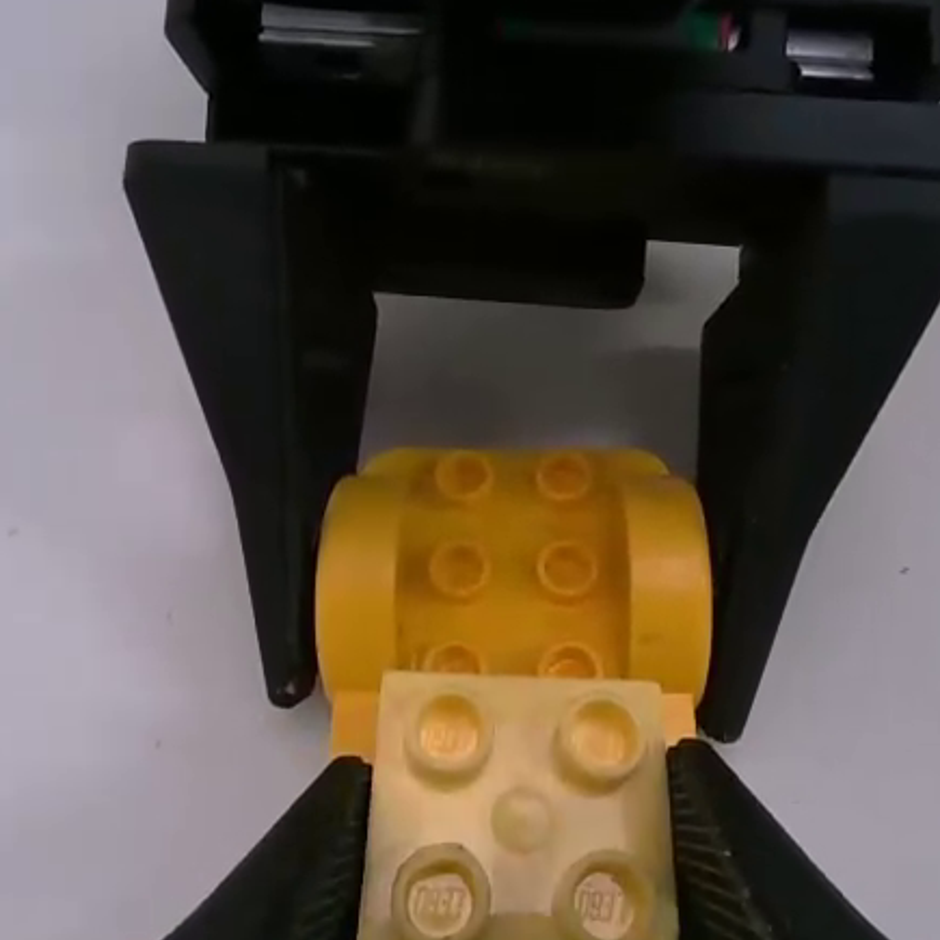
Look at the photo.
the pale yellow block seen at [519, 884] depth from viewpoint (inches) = 3.5
